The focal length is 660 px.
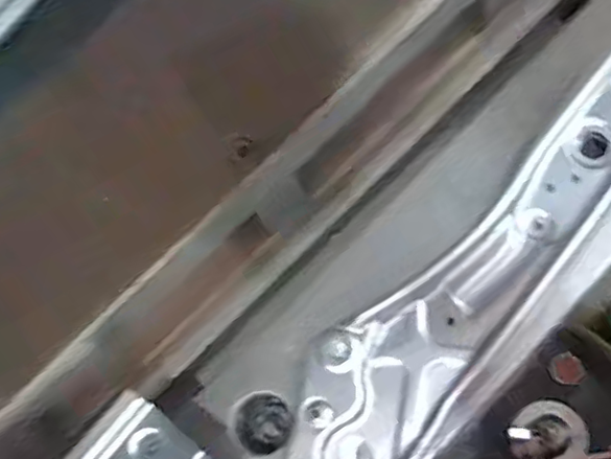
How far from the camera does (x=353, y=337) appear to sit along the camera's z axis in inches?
18.80

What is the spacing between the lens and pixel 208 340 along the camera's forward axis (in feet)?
1.85

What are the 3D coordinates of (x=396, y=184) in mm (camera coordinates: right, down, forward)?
(86, -40, 605)

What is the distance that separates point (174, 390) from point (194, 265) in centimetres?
10.4

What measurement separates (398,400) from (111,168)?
358 millimetres

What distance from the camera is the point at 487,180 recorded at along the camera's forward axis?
580 millimetres

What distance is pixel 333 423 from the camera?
0.46m

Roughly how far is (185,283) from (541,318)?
0.961ft

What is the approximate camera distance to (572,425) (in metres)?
0.57

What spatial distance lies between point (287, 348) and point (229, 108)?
0.677ft

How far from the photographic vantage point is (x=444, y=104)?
0.58m

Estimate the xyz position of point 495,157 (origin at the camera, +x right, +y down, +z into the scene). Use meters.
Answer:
(0.172, -0.064, 0.575)

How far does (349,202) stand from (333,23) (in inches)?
5.67

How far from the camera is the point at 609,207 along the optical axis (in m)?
0.51

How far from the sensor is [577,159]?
0.50 m

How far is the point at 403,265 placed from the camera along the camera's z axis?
0.60m

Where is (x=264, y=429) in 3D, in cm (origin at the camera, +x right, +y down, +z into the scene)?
(-3.1, 16.8, 55.2)

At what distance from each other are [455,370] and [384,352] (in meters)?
0.05
